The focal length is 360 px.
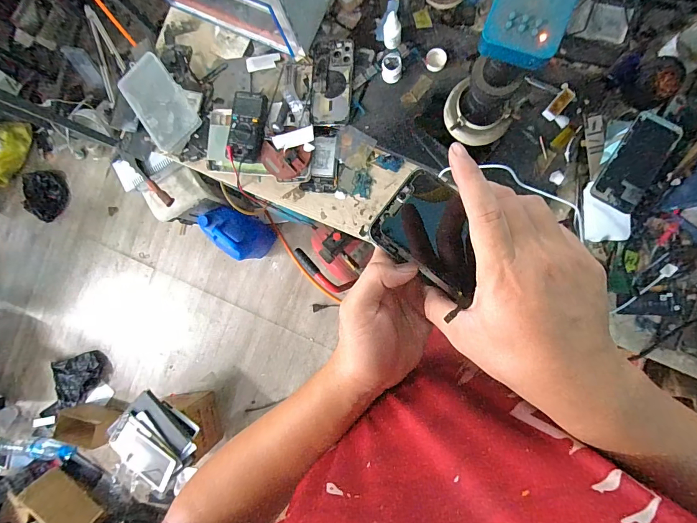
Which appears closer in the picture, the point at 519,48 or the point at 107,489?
the point at 519,48

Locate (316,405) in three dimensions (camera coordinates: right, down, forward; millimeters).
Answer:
(-29, 128, 324)

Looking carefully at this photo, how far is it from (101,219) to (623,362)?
1829mm

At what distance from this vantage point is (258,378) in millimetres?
1484

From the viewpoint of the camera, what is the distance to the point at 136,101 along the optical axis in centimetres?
72.1

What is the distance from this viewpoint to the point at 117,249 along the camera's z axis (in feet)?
5.11

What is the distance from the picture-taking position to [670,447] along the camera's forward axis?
8.99 inches

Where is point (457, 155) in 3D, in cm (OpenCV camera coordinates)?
(7.4, -7.2, 24.6)

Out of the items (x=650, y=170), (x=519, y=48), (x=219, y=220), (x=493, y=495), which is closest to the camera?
(x=493, y=495)

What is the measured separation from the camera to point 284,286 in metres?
1.49

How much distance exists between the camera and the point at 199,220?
1233 millimetres

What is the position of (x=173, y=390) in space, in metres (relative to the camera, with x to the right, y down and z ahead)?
(-0.733, 0.540, 1.521)

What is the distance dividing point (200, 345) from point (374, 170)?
1.20m

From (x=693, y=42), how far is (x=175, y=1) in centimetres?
89.4

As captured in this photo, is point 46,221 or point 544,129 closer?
point 544,129

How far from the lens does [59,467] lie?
149.9cm

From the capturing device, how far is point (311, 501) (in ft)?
0.80

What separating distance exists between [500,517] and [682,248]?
2.089 ft

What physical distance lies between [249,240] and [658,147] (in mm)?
1126

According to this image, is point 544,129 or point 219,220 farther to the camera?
point 219,220

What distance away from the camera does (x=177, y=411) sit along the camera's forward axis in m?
1.29

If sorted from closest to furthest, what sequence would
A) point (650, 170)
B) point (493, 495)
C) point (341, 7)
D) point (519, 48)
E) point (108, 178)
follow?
point (493, 495) → point (519, 48) → point (650, 170) → point (341, 7) → point (108, 178)

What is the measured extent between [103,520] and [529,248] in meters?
1.96
